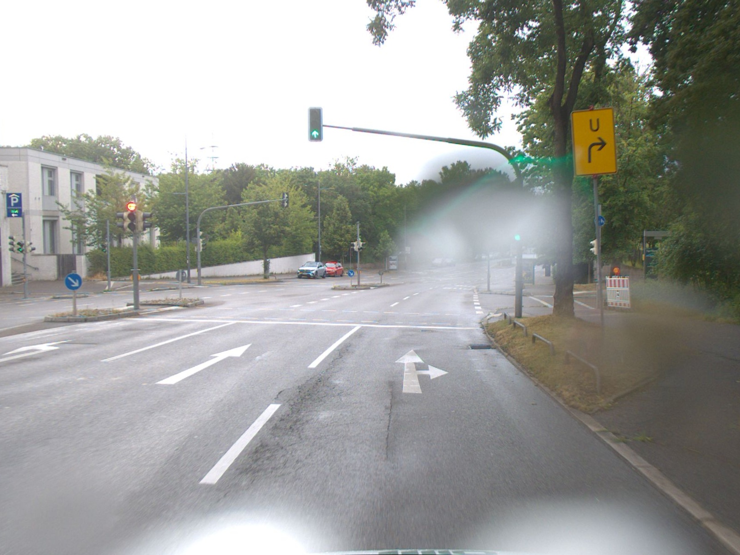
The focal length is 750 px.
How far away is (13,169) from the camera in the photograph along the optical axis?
5059cm

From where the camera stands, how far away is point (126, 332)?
1683 centimetres

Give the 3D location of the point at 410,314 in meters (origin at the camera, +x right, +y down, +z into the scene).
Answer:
(1.35, 1.17, 24.77)

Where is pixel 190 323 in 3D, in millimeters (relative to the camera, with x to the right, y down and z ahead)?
(-4639, 1133, 19525)

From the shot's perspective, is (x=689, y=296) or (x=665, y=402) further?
(x=689, y=296)

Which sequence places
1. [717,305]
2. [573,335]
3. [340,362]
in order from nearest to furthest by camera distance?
[340,362] < [573,335] < [717,305]

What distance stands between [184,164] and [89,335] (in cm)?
5234

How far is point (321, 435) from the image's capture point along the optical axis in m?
7.06

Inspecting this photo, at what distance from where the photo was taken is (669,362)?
35.6 ft

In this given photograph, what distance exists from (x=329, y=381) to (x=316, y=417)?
8.32 feet

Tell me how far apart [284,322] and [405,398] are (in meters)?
11.8

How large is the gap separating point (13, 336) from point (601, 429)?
1289cm

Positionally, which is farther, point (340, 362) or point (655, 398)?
point (340, 362)

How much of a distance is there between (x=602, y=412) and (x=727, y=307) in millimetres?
12219

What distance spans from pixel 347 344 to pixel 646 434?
29.2 feet

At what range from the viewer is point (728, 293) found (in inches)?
796

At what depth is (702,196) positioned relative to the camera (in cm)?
2210

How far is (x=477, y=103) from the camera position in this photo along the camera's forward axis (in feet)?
69.0

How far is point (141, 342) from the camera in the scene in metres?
14.8

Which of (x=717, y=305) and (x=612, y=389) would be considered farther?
(x=717, y=305)

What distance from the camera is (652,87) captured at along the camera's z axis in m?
11.9

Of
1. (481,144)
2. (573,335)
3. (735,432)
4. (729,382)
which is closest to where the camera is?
(735,432)

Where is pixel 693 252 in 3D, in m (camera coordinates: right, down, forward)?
(9.35, -0.68, 21.24)
